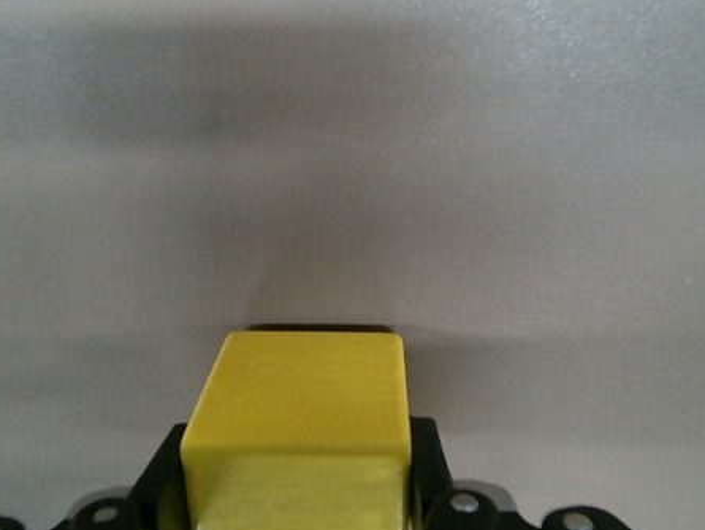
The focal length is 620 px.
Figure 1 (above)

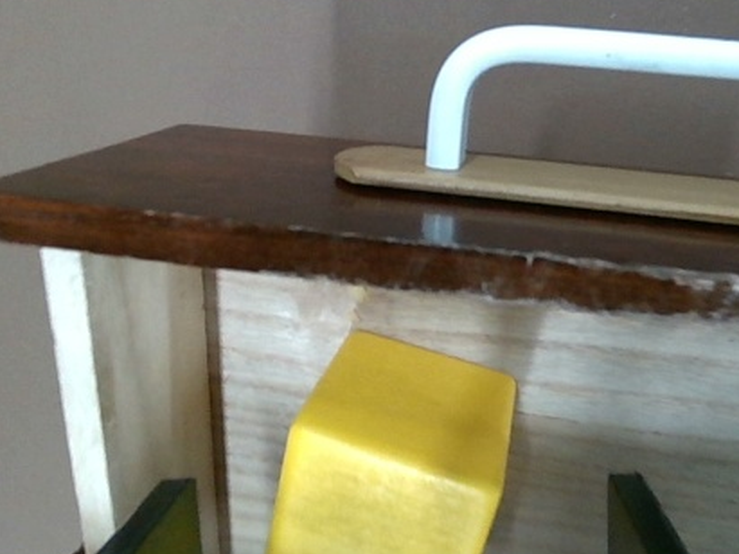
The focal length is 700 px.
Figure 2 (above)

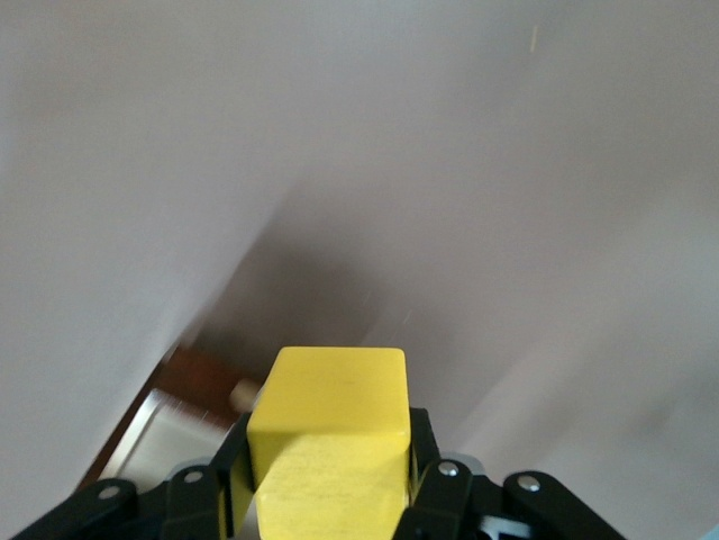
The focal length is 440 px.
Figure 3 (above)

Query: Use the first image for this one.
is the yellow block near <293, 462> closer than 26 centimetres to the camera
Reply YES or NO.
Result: YES
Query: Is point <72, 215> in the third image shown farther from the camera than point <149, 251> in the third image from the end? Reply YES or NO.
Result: YES
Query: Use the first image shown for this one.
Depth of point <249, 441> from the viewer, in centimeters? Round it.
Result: 14
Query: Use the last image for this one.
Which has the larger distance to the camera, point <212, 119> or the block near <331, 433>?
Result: point <212, 119>
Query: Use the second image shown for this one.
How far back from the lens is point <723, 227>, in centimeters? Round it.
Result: 13
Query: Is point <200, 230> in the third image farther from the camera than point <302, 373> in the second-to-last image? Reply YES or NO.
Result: YES
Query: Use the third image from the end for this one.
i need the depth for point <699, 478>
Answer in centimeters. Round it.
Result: 19
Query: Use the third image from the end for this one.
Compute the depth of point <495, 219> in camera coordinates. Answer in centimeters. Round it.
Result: 17
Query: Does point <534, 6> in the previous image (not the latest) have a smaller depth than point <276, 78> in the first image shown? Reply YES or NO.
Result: NO
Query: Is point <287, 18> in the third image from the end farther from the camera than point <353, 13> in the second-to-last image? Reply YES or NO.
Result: NO
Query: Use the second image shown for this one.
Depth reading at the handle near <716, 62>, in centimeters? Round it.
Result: 13
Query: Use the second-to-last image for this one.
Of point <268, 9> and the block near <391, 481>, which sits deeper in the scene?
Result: point <268, 9>
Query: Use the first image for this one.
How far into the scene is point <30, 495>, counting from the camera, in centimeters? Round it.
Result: 21
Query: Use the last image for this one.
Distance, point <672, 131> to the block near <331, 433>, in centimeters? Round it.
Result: 50
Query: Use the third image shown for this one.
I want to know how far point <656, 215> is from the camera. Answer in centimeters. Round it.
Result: 49
